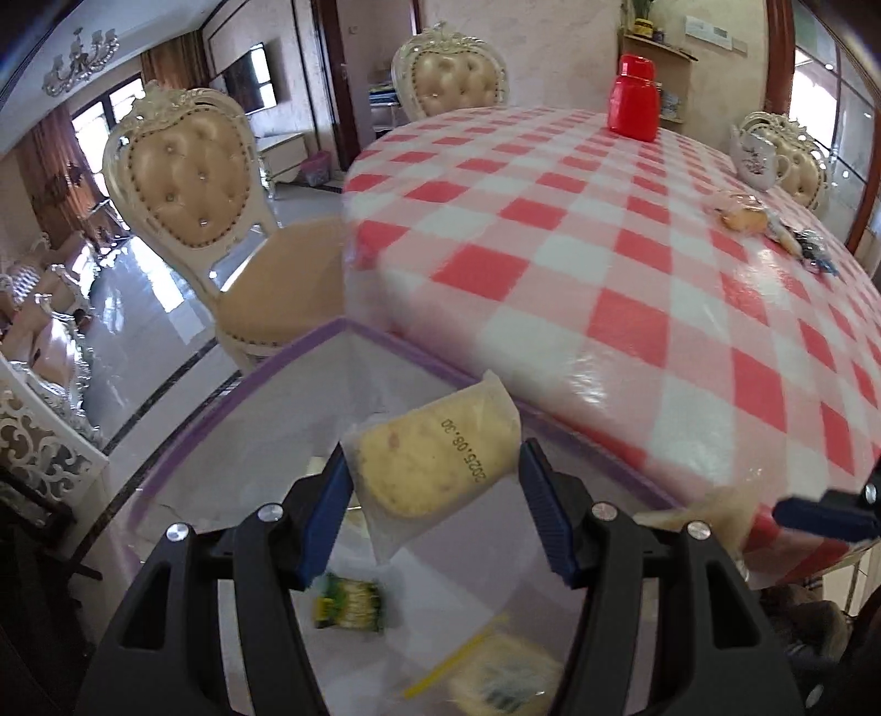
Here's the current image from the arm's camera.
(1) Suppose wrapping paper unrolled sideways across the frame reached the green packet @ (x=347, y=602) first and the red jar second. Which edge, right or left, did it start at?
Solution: Left.
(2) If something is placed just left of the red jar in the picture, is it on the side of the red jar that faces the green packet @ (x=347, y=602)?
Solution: Yes.
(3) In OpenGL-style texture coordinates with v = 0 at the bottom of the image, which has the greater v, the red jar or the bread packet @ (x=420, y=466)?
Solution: The red jar.
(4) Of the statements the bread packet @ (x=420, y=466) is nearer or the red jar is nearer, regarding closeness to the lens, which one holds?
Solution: The bread packet is nearer.
